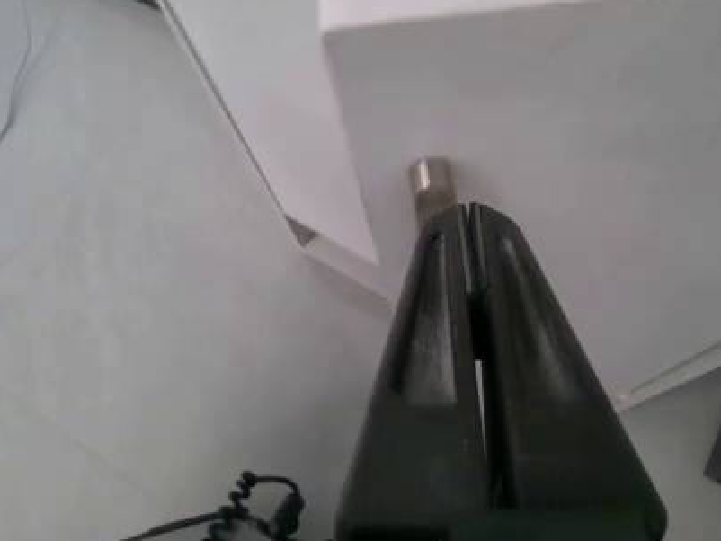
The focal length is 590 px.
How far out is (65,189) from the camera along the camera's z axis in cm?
123.7

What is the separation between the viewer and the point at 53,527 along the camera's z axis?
1.039 m

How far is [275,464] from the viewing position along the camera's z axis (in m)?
1.000

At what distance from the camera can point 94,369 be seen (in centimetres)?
110.9

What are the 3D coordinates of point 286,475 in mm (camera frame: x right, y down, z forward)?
(-119, 336, 991)

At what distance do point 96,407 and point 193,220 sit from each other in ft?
1.219

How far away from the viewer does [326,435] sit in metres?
0.986

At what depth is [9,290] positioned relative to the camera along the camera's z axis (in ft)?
3.905

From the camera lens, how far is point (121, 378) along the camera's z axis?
1.093 metres

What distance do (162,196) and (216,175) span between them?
0.366 feet

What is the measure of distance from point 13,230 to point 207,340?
0.484 metres

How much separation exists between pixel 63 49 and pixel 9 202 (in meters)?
0.370

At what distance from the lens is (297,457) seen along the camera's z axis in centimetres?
99.0

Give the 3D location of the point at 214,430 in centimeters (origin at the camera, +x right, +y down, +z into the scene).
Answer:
(-24.4, 27.0, 103.4)

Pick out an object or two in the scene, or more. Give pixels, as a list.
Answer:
- metal door handle (428, 177)
